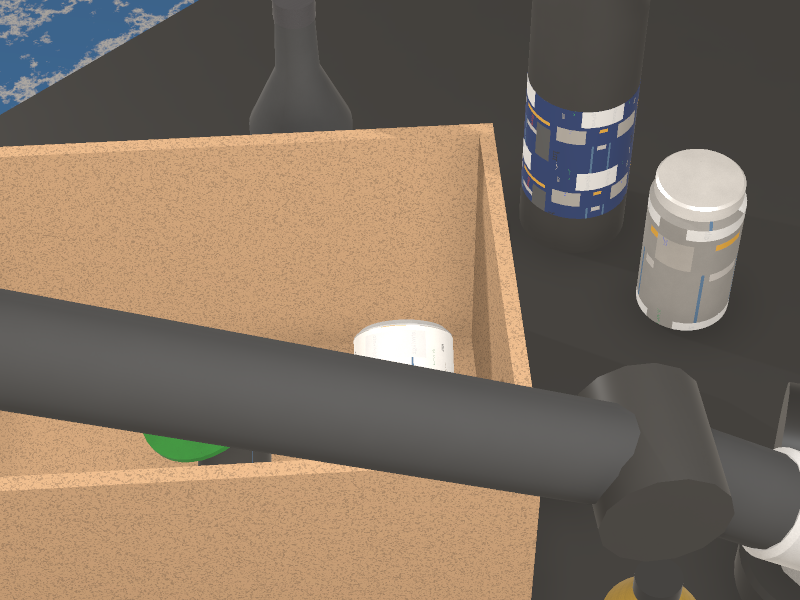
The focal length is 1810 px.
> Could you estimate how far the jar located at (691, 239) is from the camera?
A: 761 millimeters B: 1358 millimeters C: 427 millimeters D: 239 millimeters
B
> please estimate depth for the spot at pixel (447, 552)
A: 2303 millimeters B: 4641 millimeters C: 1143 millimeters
C
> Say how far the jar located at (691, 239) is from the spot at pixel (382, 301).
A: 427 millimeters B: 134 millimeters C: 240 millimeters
C
